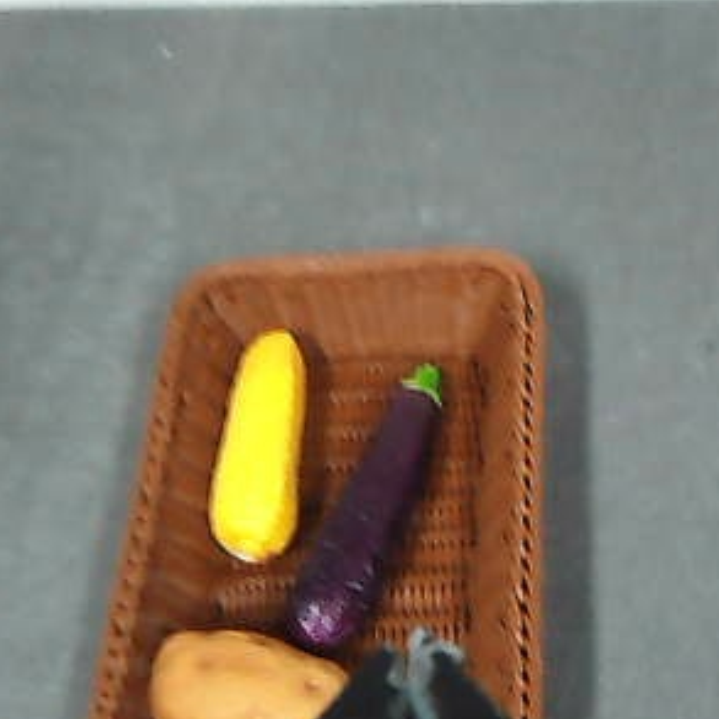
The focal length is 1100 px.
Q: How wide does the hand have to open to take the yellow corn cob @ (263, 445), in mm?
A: 42 mm
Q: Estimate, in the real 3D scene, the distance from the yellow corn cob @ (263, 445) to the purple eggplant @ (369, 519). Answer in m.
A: 0.067 m
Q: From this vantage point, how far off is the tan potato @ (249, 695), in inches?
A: 18.2 in
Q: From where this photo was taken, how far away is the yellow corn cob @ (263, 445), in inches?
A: 21.3 in
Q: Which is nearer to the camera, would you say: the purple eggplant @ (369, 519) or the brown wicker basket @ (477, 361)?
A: the purple eggplant
